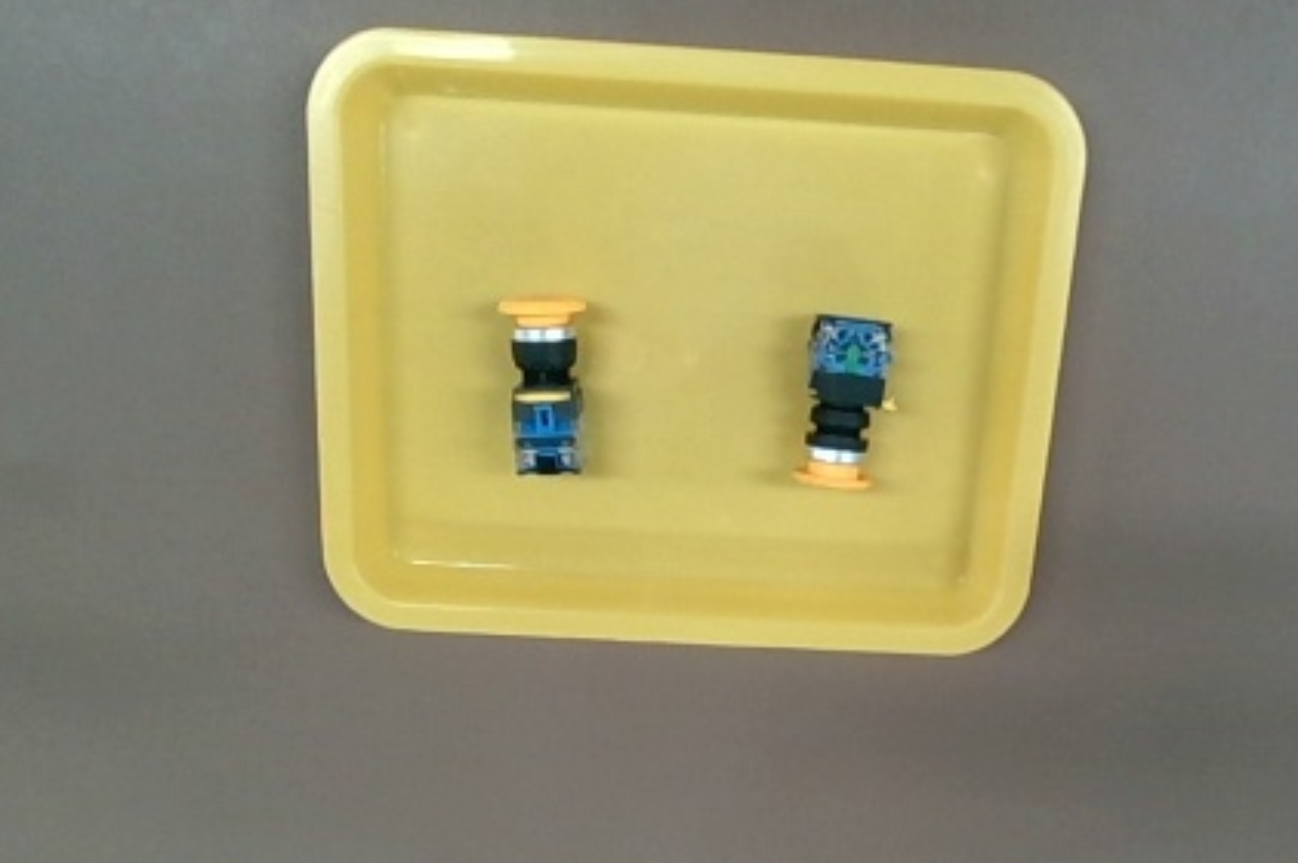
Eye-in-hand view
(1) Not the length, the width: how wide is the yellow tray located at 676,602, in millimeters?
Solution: About 334 millimeters.
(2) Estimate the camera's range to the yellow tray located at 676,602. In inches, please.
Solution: About 22.9 inches.
